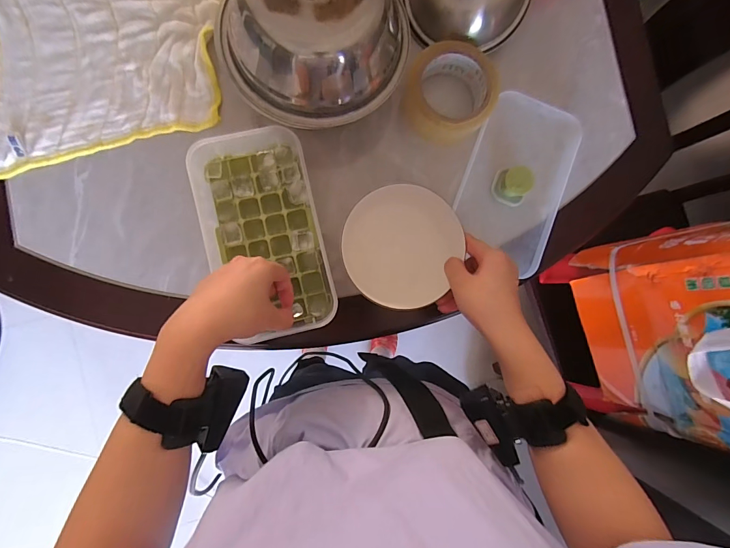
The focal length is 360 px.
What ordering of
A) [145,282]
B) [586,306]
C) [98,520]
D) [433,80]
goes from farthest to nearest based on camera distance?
[586,306]
[433,80]
[145,282]
[98,520]

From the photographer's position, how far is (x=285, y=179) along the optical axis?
16.02 inches

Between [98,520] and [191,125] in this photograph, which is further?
[191,125]

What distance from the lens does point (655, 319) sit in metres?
0.57

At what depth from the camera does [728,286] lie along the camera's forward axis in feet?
1.46

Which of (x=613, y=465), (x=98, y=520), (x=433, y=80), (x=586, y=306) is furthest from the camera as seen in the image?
(x=586, y=306)

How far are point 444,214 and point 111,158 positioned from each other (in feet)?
1.27

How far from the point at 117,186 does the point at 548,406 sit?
1.643 feet

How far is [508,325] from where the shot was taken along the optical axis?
0.31m

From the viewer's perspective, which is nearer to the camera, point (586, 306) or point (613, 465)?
point (613, 465)

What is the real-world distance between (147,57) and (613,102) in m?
0.58

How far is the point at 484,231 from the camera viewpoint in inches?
17.55

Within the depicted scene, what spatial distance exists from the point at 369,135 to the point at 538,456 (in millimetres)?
377

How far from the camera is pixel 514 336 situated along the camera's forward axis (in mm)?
311

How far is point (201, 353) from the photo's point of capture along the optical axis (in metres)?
0.28

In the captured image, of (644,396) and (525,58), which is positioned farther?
(644,396)

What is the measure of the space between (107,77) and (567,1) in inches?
22.78

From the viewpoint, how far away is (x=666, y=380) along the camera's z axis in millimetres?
578

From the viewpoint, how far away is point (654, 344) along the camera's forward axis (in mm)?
583

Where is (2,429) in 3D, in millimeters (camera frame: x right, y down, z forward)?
(-1179, 506, 1186)

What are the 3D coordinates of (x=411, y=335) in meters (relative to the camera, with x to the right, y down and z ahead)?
(0.151, 0.199, 1.181)

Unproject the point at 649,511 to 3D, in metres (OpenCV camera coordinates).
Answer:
(0.215, 0.179, 0.276)

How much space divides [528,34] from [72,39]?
1.810ft
